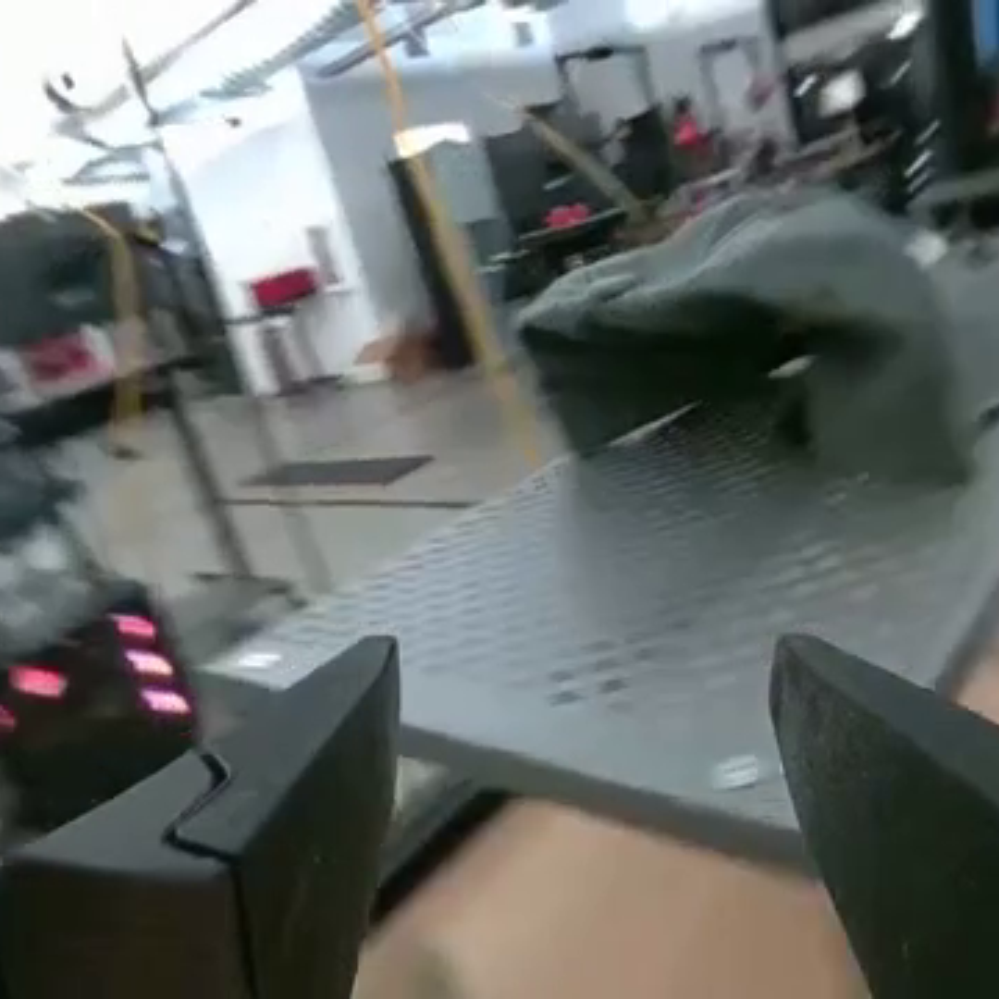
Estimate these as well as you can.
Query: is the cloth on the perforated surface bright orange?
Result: no, it's dark greenish-grey
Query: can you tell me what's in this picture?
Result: a blurry, tilted view from a gripper with two dark jaws, facing a grey perforated surface with a dark greenish-grey cloth on it, in a large cluttered indoor workspace.
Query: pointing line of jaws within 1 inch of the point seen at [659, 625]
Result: No
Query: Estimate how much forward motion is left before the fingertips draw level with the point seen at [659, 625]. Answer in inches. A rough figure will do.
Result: 5 inches
